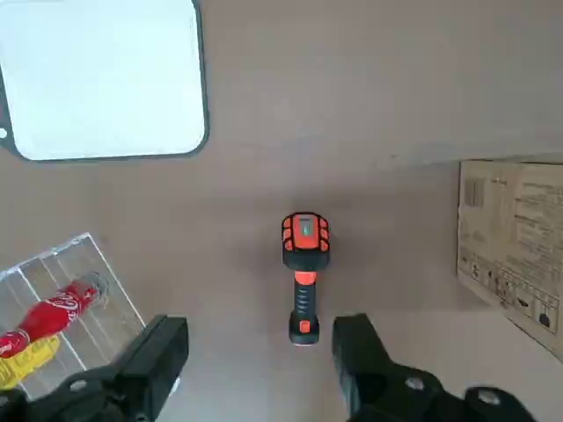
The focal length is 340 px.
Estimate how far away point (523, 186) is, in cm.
38.6
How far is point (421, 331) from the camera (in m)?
0.591
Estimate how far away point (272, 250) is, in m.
0.565
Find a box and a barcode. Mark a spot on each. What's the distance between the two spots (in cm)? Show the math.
Box: at (511, 201), depth ≈ 40.9 cm
Barcode: at (473, 191), depth ≈ 49.6 cm
Difference across the image ≈ 1.9 cm
Depth difference = 49.6 - 40.9 = 8.7 cm
Total distance = √(difference across the image² + depth difference²) = √(1.9² + 8.7²) = 8.9 cm
